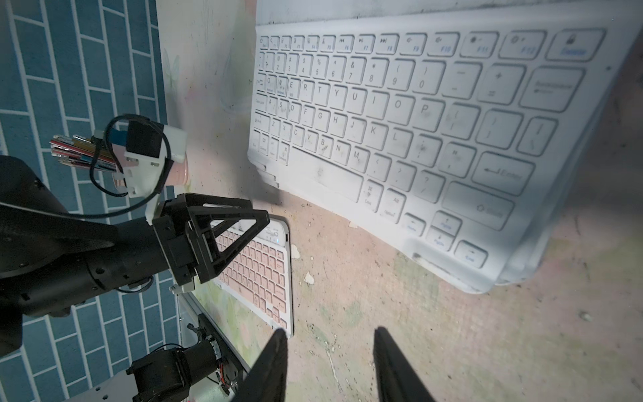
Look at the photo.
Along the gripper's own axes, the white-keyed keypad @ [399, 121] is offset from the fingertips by 4.5 cm to the right, 7.0 cm up and 8.3 cm forward.
